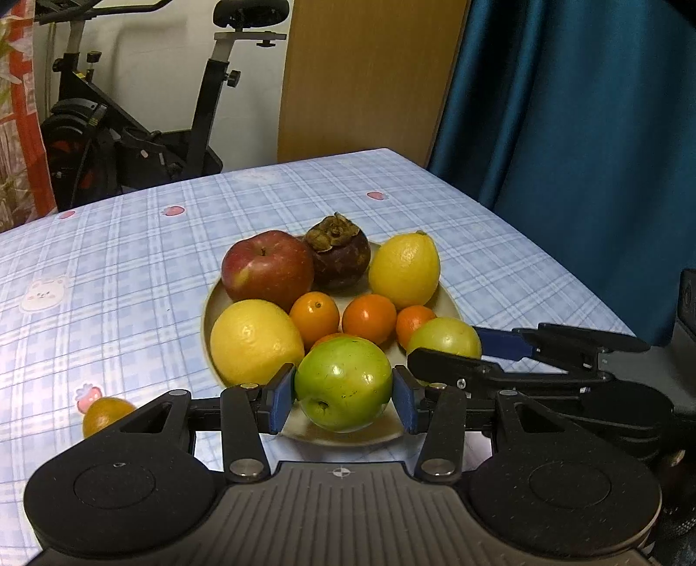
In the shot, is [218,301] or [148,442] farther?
[218,301]

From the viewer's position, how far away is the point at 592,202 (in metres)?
0.34

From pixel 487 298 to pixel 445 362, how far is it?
16.9 cm

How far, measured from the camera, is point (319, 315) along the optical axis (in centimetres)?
20.0

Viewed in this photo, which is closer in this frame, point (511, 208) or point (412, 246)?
point (412, 246)

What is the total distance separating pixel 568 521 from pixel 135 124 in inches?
45.00

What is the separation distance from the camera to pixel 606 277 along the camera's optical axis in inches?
14.08

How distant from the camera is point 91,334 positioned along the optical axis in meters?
0.20

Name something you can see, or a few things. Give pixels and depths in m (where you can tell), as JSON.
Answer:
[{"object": "pale plate", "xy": [209, 304], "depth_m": 0.213}, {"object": "exercise bike", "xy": [130, 130]}, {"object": "dark mangosteen", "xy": [342, 255], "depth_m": 0.239}, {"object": "green apple", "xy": [343, 383], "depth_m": 0.124}, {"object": "wooden panel", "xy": [370, 73], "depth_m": 0.490}, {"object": "lone small orange", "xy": [104, 413], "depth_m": 0.128}]

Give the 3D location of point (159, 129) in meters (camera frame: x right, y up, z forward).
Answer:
(-0.722, 0.636, 1.023)

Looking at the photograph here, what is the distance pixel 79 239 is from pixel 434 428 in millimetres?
396

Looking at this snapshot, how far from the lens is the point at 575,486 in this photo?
0.04 metres

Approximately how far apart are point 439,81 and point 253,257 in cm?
52.6

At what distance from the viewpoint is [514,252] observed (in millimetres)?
369

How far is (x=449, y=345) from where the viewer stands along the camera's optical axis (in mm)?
173

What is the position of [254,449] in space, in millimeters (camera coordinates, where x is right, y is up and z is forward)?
(-20, -37, 66)

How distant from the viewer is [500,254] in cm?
36.0

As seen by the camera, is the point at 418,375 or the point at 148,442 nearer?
the point at 148,442
